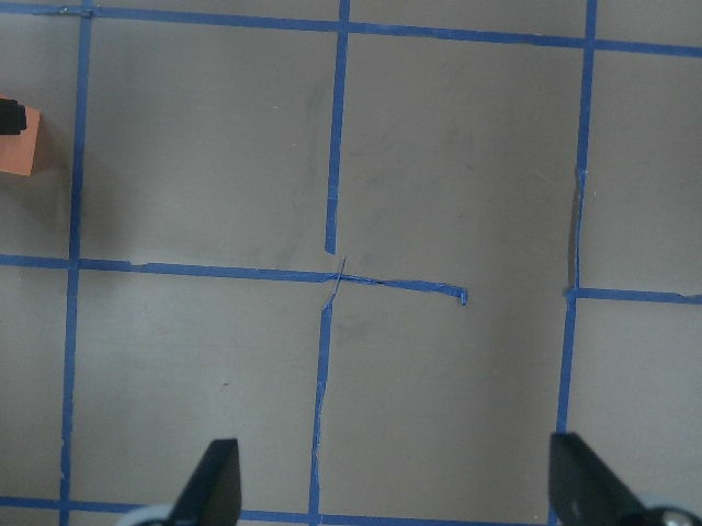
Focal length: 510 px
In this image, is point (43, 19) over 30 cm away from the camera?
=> yes
